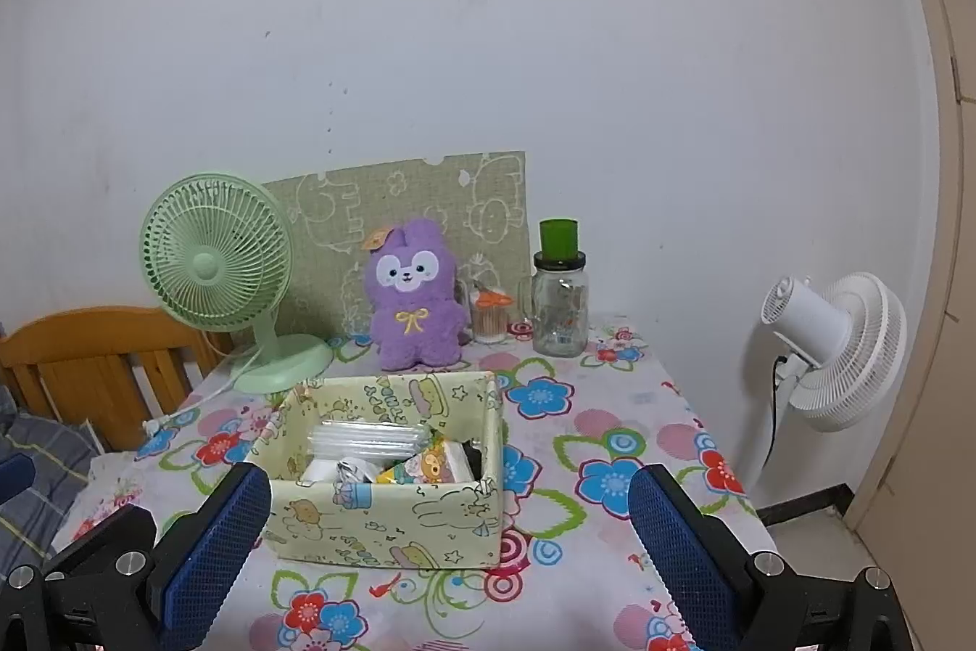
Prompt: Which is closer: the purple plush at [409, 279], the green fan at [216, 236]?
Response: green fan

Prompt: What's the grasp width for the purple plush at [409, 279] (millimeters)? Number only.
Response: 120

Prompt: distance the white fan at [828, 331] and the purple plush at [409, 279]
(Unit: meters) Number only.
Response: 0.669

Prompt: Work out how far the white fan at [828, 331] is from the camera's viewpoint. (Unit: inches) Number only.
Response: 20.4

